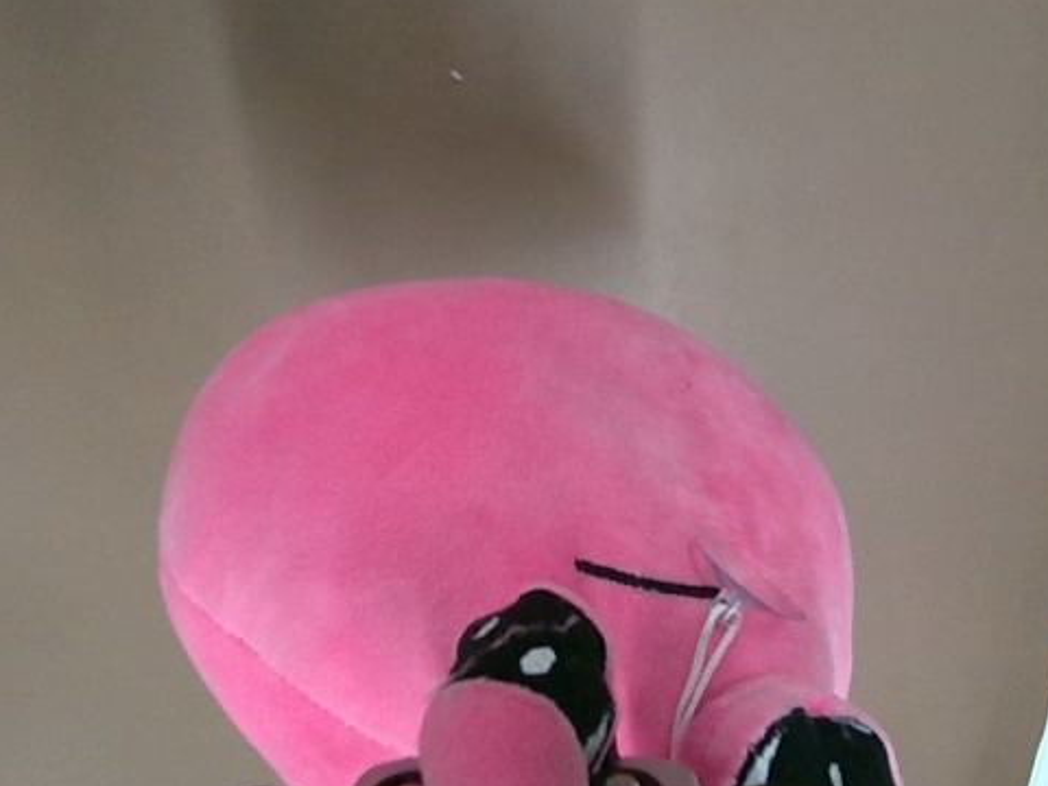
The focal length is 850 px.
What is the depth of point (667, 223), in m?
0.48
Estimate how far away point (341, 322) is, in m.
0.30
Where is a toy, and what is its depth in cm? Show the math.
Pixel: (494, 529)
Endpoints: (196, 666), (843, 526)
Apparent size = √((843 − 196)² + (666 − 526)²) = 662 px
Physical size ≈ 20.6 cm
Depth = focal length × physical size / apparent size = 850 × 20.6 / 662 = 26.5 cm
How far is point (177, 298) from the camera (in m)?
0.48
